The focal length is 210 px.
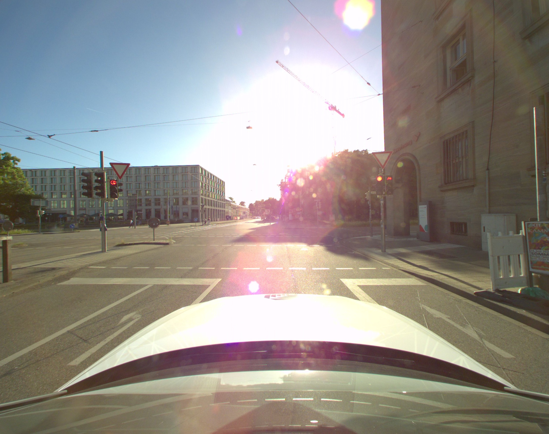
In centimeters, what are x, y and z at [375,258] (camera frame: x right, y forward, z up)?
(362, 765, -155)

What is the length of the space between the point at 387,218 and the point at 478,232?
21.6 feet

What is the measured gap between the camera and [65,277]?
17.9 ft

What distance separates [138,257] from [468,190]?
43.5 ft

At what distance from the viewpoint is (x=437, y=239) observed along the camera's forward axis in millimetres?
9730

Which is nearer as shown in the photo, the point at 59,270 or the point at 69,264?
the point at 59,270

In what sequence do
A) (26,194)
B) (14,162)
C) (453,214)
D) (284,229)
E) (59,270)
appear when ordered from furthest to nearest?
(14,162) > (26,194) > (284,229) > (453,214) > (59,270)

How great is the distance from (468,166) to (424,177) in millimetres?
2453

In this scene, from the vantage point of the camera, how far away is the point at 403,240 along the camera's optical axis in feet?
36.0

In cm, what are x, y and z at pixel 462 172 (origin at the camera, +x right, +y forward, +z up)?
(760, 847, 175)

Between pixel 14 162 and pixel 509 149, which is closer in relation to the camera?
pixel 509 149

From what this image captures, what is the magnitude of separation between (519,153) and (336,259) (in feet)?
21.2

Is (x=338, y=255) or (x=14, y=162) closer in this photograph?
(x=338, y=255)

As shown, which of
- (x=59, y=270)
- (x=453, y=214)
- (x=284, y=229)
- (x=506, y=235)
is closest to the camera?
(x=506, y=235)

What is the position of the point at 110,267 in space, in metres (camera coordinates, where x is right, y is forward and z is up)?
(-5.23, 6.39, -1.60)

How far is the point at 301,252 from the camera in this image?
908 centimetres

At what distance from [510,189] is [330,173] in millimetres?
36091

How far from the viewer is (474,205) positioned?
25.9 feet

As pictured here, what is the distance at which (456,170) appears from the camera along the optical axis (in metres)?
8.89

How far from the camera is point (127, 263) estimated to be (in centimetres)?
705

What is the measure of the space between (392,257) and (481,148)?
515cm

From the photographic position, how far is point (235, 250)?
9511mm

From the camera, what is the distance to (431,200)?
10096 millimetres
